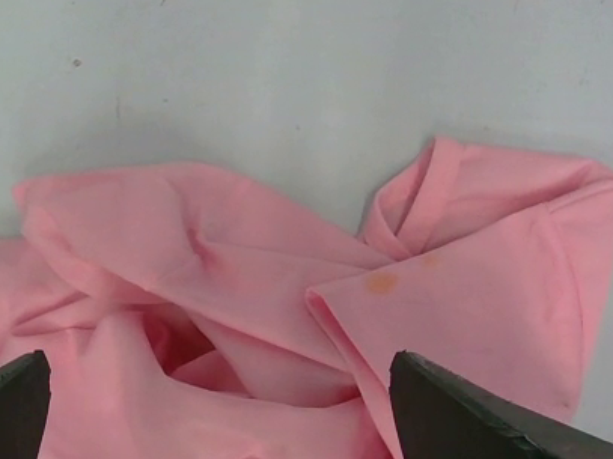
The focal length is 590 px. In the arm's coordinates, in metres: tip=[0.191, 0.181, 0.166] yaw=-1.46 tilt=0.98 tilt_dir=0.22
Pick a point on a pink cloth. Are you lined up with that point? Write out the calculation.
Pink cloth: pixel (219, 330)
Going straight down, the gripper lands at: (259, 360)
Offset right in the image ≈ -0.017 m
Offset up in the image ≈ 0.013 m
Image right, in the arm's axes = (cos(yaw), sin(yaw)) = (cos(-1.46), sin(-1.46)) = (0.111, -0.994)
Image up, in the arm's axes = (-sin(yaw), cos(yaw)) = (0.994, 0.111)
Move = offset right · image right + offset up · image up = -0.017 · (0.111, -0.994) + 0.013 · (0.994, 0.111) = (0.011, 0.018) m
Target = tip + move = (0.191, 0.181) + (0.011, 0.018) = (0.202, 0.199) m
Length of the move = √(0.011² + 0.018²) = 0.021 m
Lined up (within 0.02 m)? 0.021 ≥ 0.02, so no
